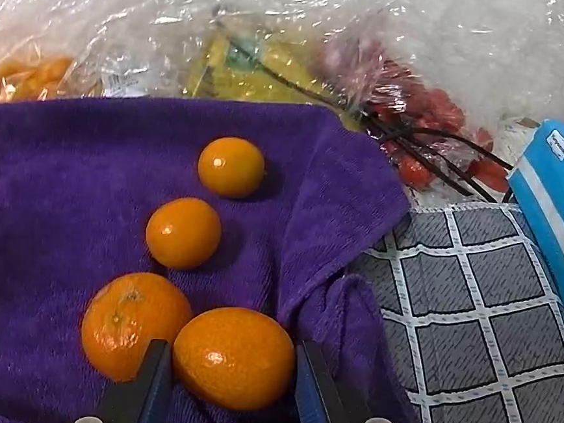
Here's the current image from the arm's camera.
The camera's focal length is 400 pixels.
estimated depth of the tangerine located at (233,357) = 11 cm
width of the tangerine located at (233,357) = 4 cm
